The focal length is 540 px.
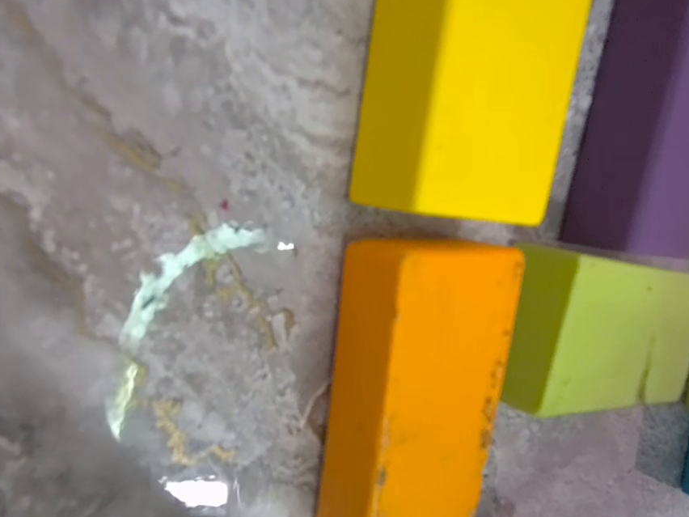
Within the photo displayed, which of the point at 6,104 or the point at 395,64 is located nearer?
the point at 6,104

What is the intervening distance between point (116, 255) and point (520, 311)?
0.256 feet

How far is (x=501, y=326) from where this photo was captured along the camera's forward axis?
9.7 centimetres

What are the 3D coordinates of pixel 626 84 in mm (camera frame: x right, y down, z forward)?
(53, -31, 122)

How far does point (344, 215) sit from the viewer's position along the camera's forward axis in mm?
90

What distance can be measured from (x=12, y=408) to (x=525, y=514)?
130mm

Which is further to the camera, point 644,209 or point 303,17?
point 644,209

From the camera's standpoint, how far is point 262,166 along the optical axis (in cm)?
7.9

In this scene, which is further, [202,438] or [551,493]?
[551,493]

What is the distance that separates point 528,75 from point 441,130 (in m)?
0.018

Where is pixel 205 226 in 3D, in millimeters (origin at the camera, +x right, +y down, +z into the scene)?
(-20, -4, 74)

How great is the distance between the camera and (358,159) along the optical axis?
87 millimetres

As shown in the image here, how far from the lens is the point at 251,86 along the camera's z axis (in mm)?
75

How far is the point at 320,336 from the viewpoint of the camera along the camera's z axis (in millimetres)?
91

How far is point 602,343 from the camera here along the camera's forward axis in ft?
0.389

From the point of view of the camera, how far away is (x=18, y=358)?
0.060 m
